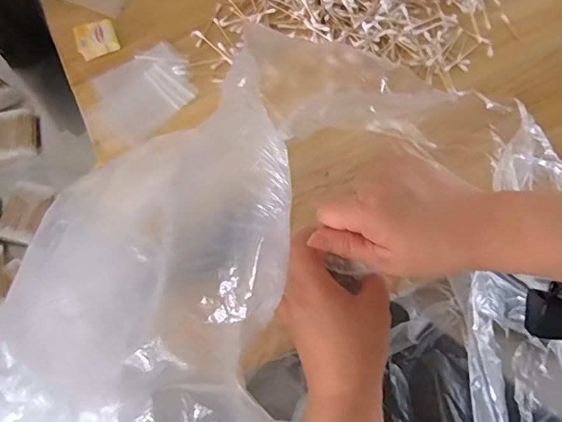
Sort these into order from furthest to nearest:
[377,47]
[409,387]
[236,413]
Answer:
1. [377,47]
2. [409,387]
3. [236,413]

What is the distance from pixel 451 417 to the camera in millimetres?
382

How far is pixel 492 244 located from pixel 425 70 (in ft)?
1.051

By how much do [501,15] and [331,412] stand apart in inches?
21.10

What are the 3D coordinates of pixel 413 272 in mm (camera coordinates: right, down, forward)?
(90, 42, 327)

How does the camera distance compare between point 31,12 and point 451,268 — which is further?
point 31,12

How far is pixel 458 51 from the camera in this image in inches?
23.22

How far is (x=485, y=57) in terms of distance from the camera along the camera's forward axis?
580 mm

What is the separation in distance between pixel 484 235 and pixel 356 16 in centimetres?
37.7

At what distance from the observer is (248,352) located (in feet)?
1.414

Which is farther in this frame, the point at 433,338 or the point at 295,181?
the point at 295,181

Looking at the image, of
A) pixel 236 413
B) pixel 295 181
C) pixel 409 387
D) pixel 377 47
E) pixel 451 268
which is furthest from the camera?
pixel 377 47

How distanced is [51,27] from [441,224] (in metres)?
0.551

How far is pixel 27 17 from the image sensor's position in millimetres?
598

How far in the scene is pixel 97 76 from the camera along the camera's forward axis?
0.570m

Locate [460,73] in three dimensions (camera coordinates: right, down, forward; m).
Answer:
(0.213, -0.163, 0.568)

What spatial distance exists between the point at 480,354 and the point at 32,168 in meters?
0.522

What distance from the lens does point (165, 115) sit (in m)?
0.551

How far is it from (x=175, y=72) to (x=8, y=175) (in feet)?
0.780

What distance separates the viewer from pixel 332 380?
31.1 centimetres

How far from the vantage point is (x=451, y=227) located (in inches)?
12.15

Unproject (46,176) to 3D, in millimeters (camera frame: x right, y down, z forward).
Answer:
(-279, -41, 570)

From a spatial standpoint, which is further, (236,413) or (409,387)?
(409,387)
